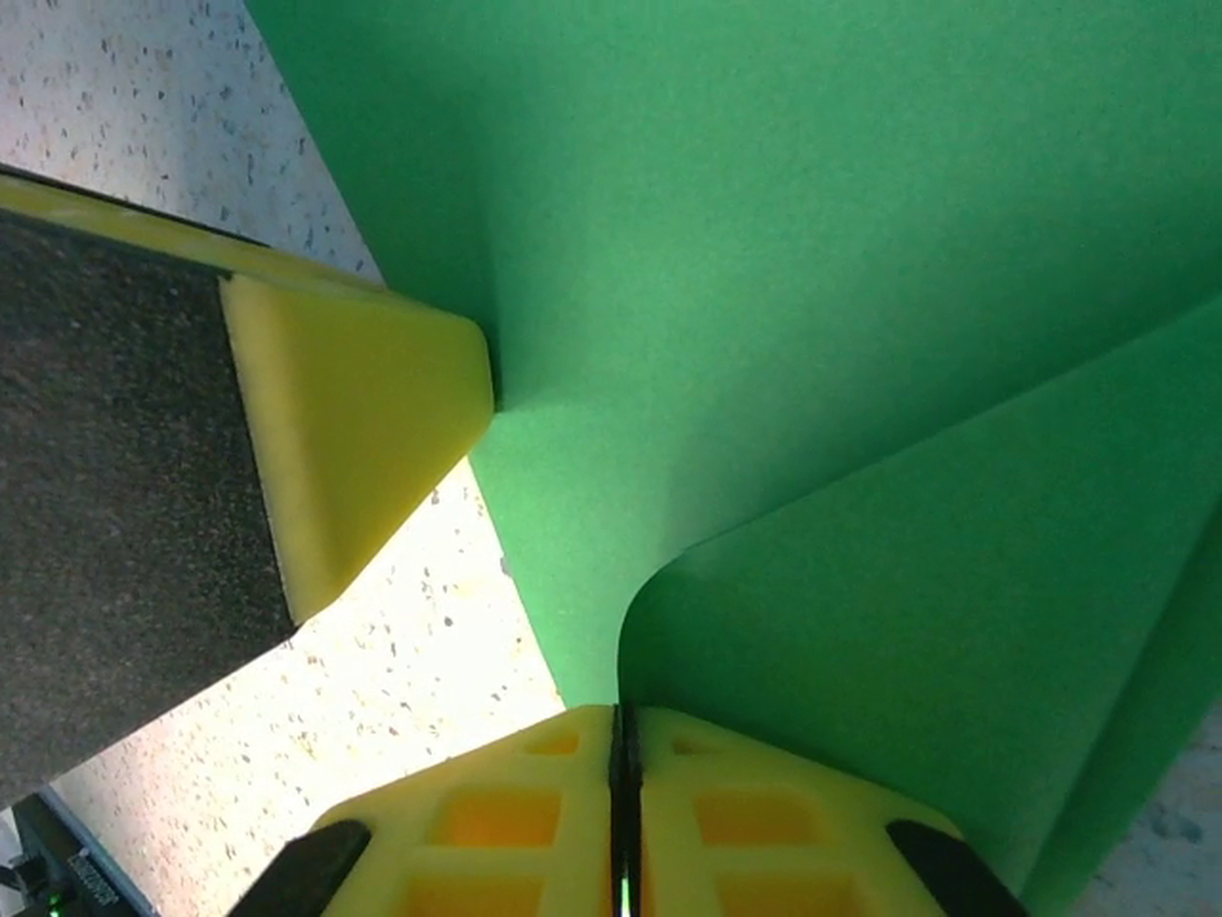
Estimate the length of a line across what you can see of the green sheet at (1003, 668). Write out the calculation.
True size ≈ 4.0 cm
Opposite edges: (902, 453), (1095, 861)
Apparent size = √((1095 - 902)² + (861 - 453)²) = 451 px
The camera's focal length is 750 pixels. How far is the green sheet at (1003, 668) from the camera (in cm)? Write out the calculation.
Distance = focal length × true size / apparent size = 750 × 4.0 / 451 = 6.7 cm
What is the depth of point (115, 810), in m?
0.29
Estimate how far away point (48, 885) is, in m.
0.34
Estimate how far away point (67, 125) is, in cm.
17.6
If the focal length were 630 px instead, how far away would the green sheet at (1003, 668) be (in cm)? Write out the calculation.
Distance = focal length × true size / apparent size = 630 × 4.0 / 451 = 5.6 cm
